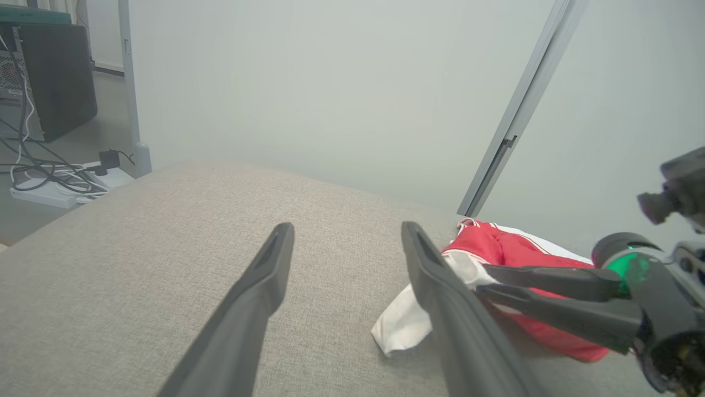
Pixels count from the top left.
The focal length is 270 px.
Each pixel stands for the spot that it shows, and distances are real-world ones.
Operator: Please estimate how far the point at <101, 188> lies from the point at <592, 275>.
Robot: 133.9 centimetres
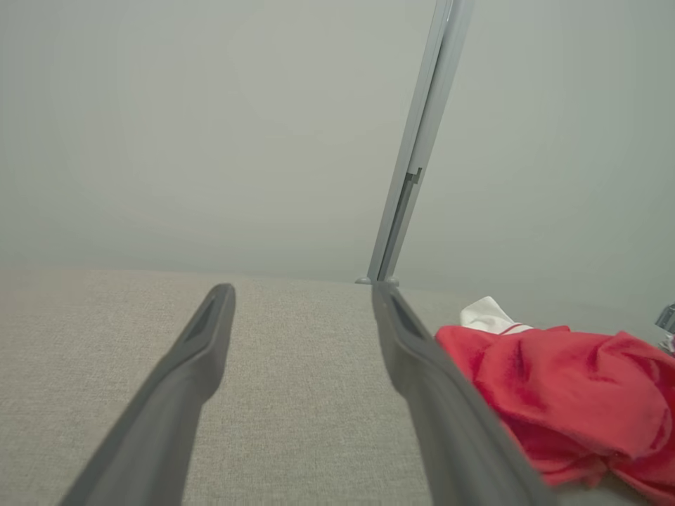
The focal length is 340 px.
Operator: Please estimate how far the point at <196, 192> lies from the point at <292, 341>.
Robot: 44.7 centimetres
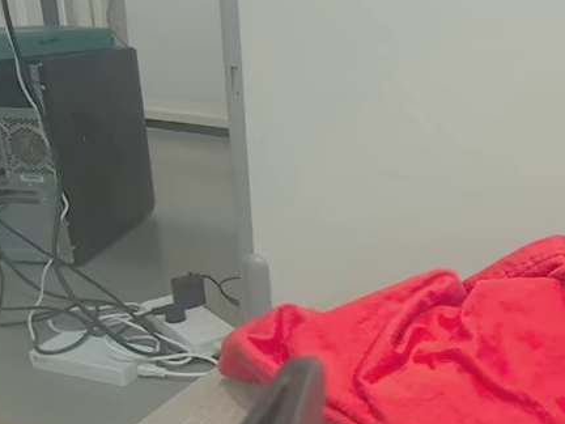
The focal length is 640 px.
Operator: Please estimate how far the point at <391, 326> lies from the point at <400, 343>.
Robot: 1.1 centimetres
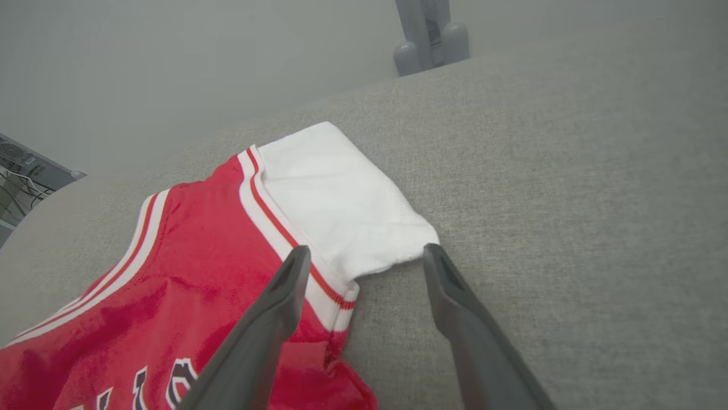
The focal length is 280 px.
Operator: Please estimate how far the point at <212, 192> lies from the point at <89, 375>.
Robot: 12.1 centimetres
